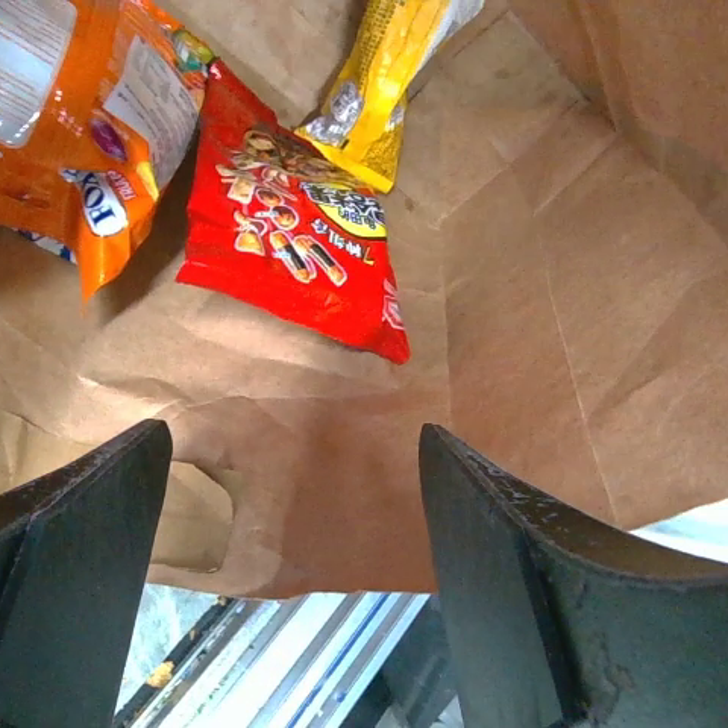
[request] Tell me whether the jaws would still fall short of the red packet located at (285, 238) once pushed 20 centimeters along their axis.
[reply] No
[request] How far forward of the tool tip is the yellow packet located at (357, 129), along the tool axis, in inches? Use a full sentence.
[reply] The approach-axis offset between the TCP and the yellow packet located at (357, 129) is 8.3 inches.
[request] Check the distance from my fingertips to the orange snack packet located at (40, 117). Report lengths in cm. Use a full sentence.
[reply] The orange snack packet located at (40, 117) sits 15.6 centimeters from the gripper's fingertips.
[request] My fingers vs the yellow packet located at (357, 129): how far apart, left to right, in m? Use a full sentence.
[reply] Lining my fingers up with the yellow packet located at (357, 129) takes a sideways move of 0.017 meters to the right.
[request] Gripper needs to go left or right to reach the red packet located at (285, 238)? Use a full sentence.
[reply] To line up with the red packet located at (285, 238), the gripper must shift left.
